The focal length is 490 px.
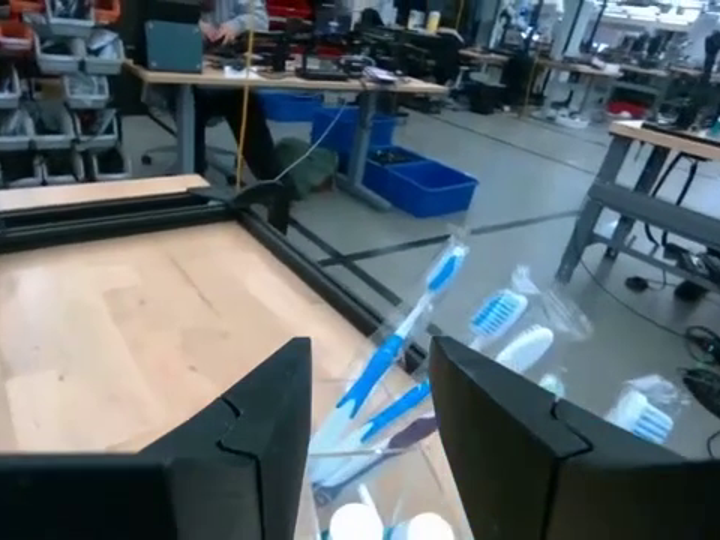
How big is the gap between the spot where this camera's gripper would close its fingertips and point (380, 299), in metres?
2.040

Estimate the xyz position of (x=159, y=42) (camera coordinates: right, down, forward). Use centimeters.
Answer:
(-80.8, -91.5, 188.7)

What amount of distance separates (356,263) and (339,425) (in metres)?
2.121

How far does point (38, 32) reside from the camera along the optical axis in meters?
1.653

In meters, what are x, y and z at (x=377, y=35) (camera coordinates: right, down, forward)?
(0.105, -1.518, 3.147)

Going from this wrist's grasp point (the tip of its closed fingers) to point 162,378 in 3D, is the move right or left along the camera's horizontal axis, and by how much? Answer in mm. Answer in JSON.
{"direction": "left", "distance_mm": 163}

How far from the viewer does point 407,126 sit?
5.009 meters

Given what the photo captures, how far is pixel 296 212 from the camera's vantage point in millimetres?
2825

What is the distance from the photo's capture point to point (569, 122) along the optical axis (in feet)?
18.155

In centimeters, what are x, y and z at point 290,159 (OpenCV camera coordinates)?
(-44.1, -68.7, 300.4)

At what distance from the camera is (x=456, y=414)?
9.1 cm

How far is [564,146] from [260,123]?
148.99 inches

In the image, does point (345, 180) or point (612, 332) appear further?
point (345, 180)

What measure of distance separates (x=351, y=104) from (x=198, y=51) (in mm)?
1509

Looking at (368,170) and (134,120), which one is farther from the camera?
(134,120)

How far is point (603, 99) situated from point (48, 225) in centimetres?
591.3

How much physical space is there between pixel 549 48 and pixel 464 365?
5889 millimetres

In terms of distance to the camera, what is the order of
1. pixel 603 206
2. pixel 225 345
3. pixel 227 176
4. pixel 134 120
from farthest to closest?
pixel 134 120, pixel 227 176, pixel 603 206, pixel 225 345

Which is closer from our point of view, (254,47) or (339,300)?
(339,300)

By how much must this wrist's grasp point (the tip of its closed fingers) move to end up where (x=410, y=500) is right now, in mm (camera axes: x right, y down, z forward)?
(31, 138, 222)

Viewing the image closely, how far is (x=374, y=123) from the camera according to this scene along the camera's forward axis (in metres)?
3.282

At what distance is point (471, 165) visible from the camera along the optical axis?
4146mm

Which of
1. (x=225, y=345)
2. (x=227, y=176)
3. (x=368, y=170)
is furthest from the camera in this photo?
(x=368, y=170)

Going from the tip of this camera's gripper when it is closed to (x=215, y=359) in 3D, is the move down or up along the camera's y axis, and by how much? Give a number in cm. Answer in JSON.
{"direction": "down", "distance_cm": 5.9}

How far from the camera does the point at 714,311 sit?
2.617m

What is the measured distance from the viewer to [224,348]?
43.0 centimetres

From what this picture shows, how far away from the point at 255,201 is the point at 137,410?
1.240 feet
